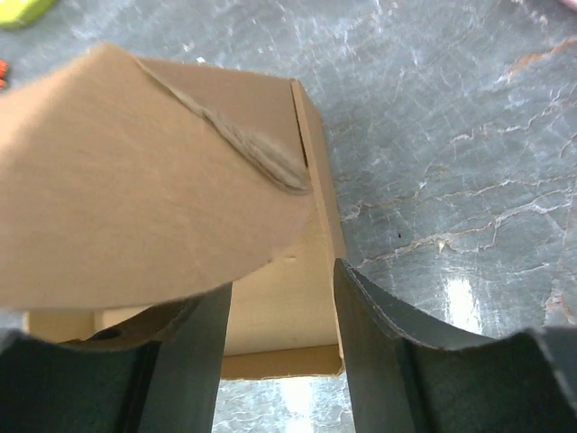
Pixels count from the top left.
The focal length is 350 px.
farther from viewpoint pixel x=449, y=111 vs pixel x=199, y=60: pixel x=199, y=60
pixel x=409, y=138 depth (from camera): 263 mm
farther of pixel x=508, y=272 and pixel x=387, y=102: pixel x=387, y=102
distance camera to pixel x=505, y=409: 40 mm
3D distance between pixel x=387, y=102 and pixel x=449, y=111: 46 mm
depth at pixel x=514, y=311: 224 mm
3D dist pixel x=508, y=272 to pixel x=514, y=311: 25 mm
